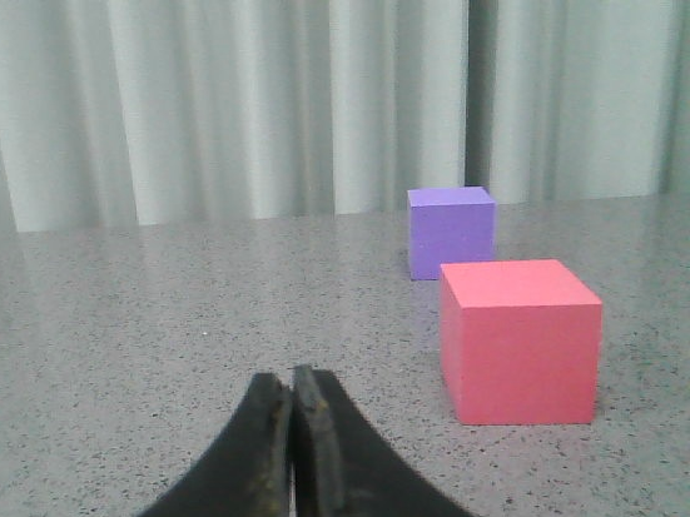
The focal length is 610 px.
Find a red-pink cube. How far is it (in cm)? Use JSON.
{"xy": [519, 319], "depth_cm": 27.1}
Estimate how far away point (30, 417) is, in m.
0.325
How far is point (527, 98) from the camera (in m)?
0.668
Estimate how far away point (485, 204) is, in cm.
45.3
